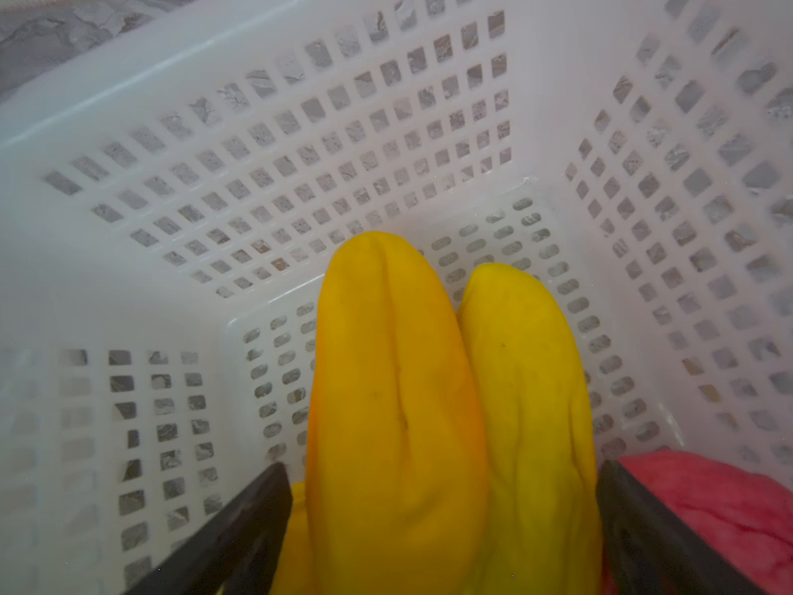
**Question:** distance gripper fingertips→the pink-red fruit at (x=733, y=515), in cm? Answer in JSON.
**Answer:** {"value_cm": 7.6}

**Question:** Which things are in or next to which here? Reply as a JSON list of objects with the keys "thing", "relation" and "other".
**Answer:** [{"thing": "long yellow items", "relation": "in", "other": "white perforated basket"}, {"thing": "pinkish-red item", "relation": "in", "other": "white perforated basket"}, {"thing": "orange-yellow long item", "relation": "next to", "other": "greenish-yellow long item"}]

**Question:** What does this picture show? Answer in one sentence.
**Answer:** It shows a gripper reaching into a white perforated plastic basket that holds soft-looking yellow, banana-like items and a pinkish-red item.

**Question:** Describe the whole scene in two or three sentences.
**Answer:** The camera looks down into a white plastic basket with rows of small holes in its sides and base. Two long yellow items with rounded ends, like plush bananas, stand out in the middle, with a pinkish-red rounded item at the lower right and a bit more yellow at the lower left. Two dark, blurry gripper fingers come in from the bottom edge, and a grey, patterned surface shows beyond the basket.

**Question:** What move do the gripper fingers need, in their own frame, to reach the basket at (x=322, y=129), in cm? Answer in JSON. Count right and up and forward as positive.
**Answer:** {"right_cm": -4.3, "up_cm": 8.1, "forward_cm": 7.8}

